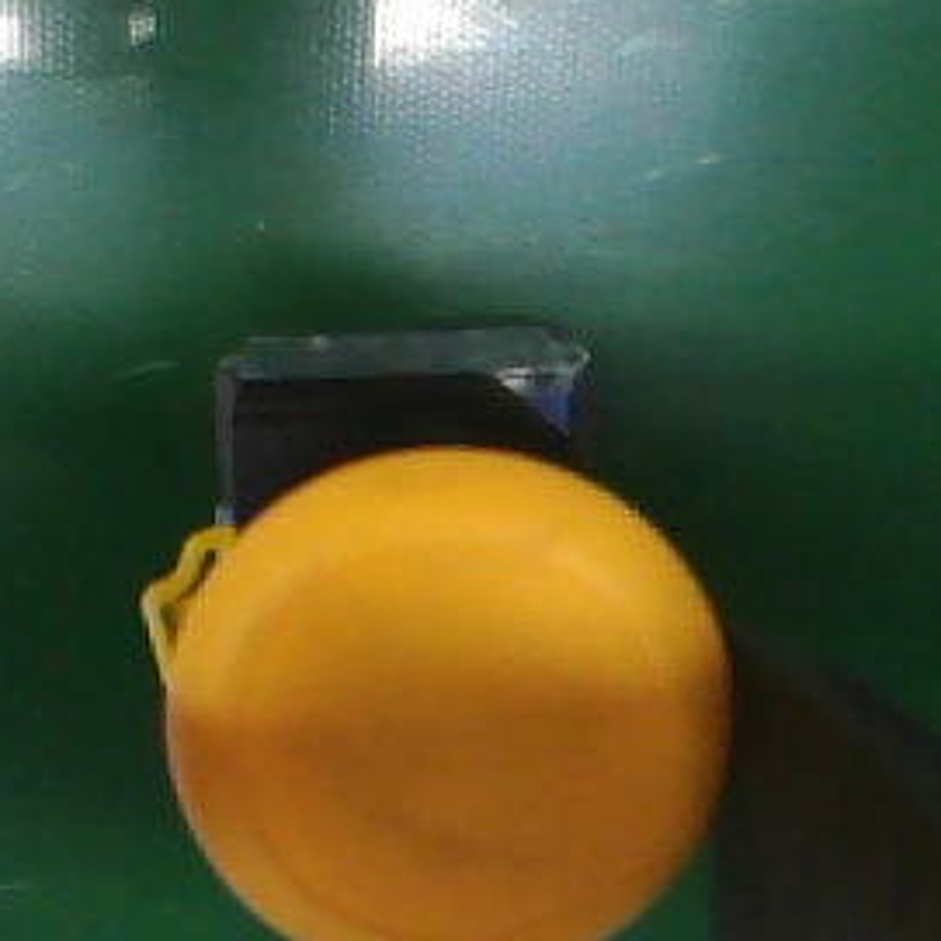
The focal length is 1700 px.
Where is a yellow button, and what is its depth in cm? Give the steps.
Position in the image: (449, 696)
Opposite edges: (168, 715), (727, 715)
Size in the image = 727 - 168 = 559 px
Real size ≈ 4.0 cm
Distance from the camera = focal length * real size / size in the image = 1700 * 4.0 / 559 = 12.2 cm
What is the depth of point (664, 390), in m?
0.18
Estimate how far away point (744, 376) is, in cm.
18.4
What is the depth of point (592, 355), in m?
0.18
